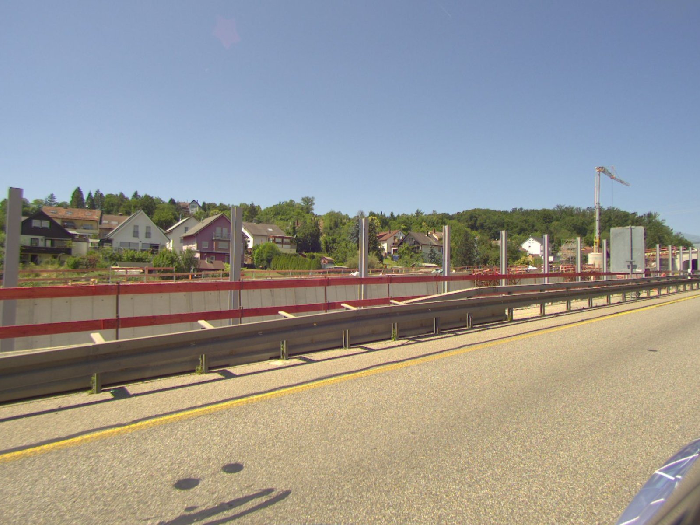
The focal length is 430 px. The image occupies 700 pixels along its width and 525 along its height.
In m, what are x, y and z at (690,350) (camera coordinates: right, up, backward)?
(5.79, -1.44, -7.87)

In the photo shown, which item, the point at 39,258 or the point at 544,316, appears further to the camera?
the point at 39,258

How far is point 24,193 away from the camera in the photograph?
8.16 meters

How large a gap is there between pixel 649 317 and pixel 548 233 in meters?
14.1

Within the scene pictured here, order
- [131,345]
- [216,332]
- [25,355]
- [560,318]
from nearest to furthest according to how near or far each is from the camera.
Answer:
[560,318] < [25,355] < [131,345] < [216,332]

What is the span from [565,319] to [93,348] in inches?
1079

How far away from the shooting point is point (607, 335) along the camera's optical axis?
9.24 m

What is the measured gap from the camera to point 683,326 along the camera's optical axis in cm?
1074

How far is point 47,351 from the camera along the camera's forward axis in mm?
25434

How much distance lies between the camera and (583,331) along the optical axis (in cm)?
968

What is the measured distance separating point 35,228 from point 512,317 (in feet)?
255

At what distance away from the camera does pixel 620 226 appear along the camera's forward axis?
68.0ft

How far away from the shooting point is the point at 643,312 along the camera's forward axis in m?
13.7

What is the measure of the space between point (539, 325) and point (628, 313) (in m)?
4.99

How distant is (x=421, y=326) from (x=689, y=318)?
812 cm

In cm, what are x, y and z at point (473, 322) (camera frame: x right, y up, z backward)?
(285, -134, -1037)

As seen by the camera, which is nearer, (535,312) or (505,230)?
(535,312)

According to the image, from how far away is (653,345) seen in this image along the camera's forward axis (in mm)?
8100

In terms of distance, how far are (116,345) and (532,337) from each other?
27582mm

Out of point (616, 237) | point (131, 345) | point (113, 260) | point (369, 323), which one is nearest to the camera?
point (369, 323)

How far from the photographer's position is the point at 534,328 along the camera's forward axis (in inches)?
396

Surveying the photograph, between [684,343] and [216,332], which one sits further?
[216,332]

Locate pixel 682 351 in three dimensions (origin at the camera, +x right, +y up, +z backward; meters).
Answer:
(5.57, -1.44, -7.73)
